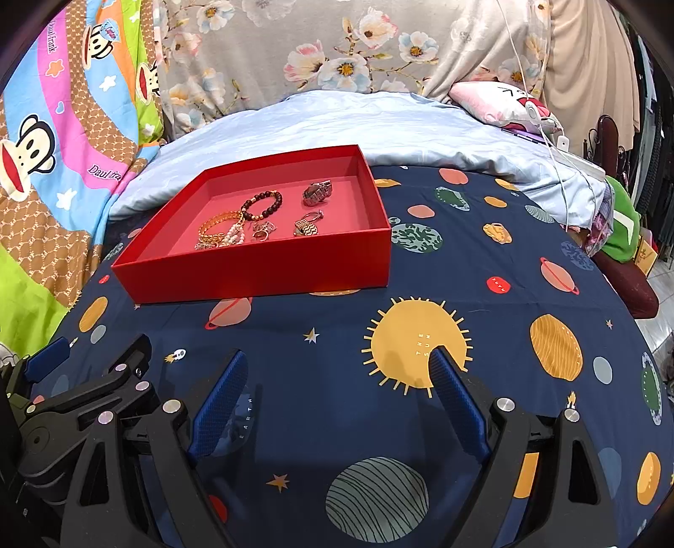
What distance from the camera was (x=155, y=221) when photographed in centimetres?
23.6

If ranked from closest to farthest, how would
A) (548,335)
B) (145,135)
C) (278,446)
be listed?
(278,446), (548,335), (145,135)

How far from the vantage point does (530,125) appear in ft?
2.059

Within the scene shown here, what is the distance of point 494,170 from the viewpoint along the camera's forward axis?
0.363 metres

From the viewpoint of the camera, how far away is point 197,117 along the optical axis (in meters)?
0.899

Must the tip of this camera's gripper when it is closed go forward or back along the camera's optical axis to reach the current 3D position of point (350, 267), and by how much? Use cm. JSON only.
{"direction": "forward", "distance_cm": 4.9}

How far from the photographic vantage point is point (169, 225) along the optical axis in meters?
0.262

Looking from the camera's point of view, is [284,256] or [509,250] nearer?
[284,256]

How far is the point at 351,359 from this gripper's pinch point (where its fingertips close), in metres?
0.027

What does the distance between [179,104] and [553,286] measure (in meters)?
1.363

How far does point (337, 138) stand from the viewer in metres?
0.434

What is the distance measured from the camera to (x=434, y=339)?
0.515ft

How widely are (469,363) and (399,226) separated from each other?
156 mm

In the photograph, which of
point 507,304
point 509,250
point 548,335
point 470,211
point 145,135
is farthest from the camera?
point 145,135

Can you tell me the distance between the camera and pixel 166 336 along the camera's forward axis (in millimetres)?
176

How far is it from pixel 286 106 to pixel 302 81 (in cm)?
14.9

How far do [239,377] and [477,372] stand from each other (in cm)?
13.3

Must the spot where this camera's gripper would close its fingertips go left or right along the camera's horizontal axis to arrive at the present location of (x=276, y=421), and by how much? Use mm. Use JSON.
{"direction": "left", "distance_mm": 35}

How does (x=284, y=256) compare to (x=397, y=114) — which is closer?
(x=284, y=256)

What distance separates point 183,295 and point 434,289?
20.6cm

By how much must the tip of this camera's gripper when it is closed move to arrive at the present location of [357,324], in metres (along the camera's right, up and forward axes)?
(0.011, 0.009, 0.043)

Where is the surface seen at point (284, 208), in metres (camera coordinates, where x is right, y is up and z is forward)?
(-0.067, 0.093, 0.308)

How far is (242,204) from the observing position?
1.082 ft

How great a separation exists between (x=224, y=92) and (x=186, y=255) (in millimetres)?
1122

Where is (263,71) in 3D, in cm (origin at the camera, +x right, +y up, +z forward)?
(-31.4, 88.8, 79.4)

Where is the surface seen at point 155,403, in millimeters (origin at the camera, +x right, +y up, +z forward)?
(-81, -53, 86)

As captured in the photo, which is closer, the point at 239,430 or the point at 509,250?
the point at 239,430
